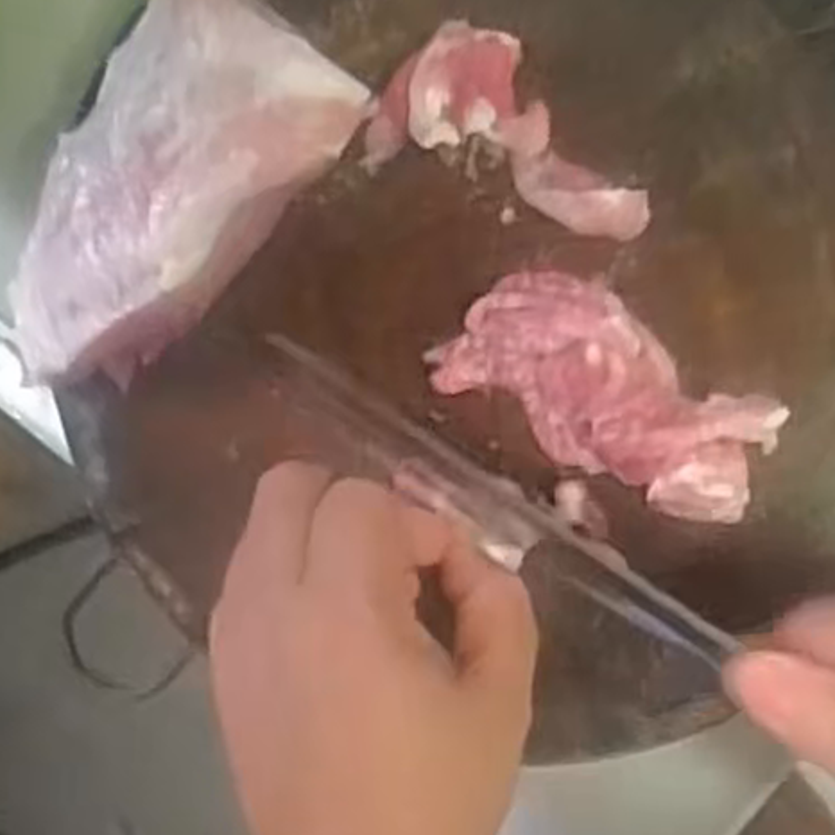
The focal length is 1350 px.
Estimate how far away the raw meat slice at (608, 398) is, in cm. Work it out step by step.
Opposite edges: (463, 319), (751, 494)
Actual span ≈ 9.9 cm
Span in the image = √((751 − 463)² + (494 − 319)²) = 337 px
Distance from the camera = focal length × actual span / span in the image = 1350 × 9.9 / 337 = 39.7 cm
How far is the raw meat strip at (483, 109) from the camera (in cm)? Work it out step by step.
Opposite edges: (368, 121), (649, 209)
Actual span ≈ 8.8 cm
Span in the image = √((649 − 368)² + (209 − 121)²) = 294 px
Distance from the camera = focal length × actual span / span in the image = 1350 × 8.8 / 294 = 40.4 cm
